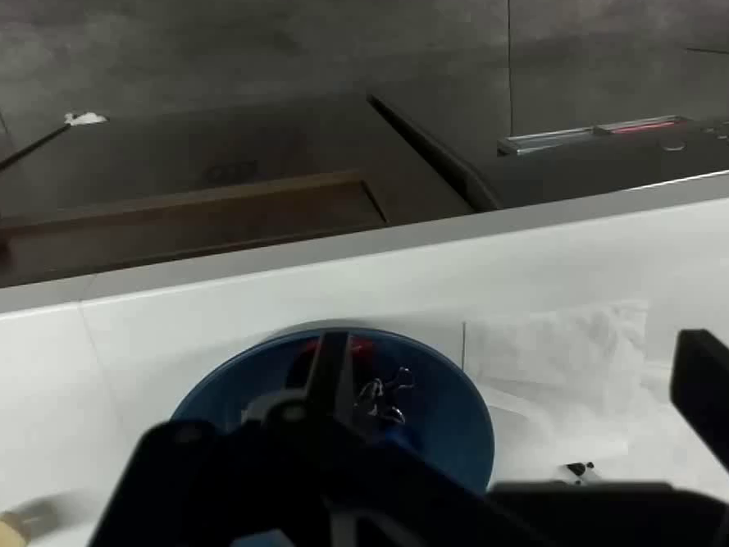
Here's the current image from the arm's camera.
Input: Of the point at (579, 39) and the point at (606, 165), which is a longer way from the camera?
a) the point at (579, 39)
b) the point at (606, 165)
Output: a)
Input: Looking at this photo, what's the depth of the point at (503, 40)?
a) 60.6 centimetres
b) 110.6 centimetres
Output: b)
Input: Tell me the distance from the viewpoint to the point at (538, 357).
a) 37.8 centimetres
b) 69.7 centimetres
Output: a)
